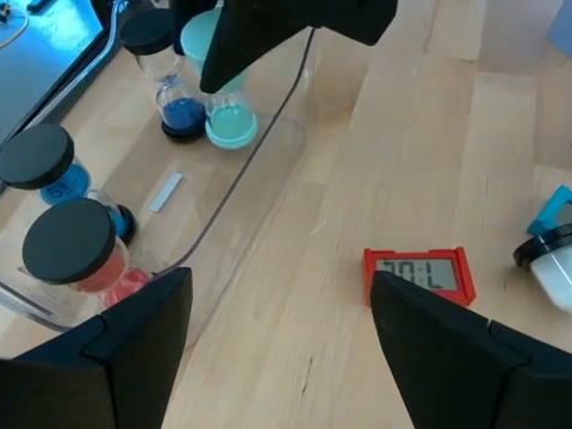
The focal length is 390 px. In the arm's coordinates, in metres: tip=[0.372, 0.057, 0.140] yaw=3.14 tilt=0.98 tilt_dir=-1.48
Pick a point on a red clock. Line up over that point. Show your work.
Red clock: pixel (435, 268)
Spot straight below the gripper: (296, 394)
Gap right in the image ≈ 0.094 m
Gap up in the image ≈ 0.068 m
Image right, in the arm's axes = (cos(yaw), sin(yaw)) = (cos(3.14), sin(3.14)) = (-1.000, 0.002)
Image up, in the arm's axes = (-sin(yaw), cos(yaw)) = (-0.002, -1.000)
Move = gap right × image right + gap up × image up = 0.094 × (-1.000, 0.002) + 0.068 × (-0.002, -1.000) = (-0.094, -0.068) m
Target = tip + move = (0.372, 0.057) + (-0.094, -0.068) = (0.278, -0.011) m
Length of the move = √((-0.094)² + (-0.068)²) = 0.116 m
Lined up already (within 0.02 m)? 0.116 ≥ 0.02, so no
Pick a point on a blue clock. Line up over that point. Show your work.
Blue clock: pixel (567, 209)
Spot straight below the gripper: (296, 394)
Gap right in the image ≈ 0.185 m
Gap up in the image ≈ 0.101 m
Image right, in the arm's axes = (cos(yaw), sin(yaw)) = (cos(3.14), sin(3.14)) = (-1.000, 0.002)
Image up, in the arm's axes = (-sin(yaw), cos(yaw)) = (-0.002, -1.000)
Move = gap right × image right + gap up × image up = 0.185 × (-1.000, 0.002) + 0.101 × (-0.002, -1.000) = (-0.185, -0.101) m
Target = tip + move = (0.372, 0.057) + (-0.185, -0.101) = (0.187, -0.044) m
Length of the move = √((-0.185)² + (-0.101)²) = 0.211 m
Lined up already (within 0.02 m)? 0.211 ≥ 0.02, so no
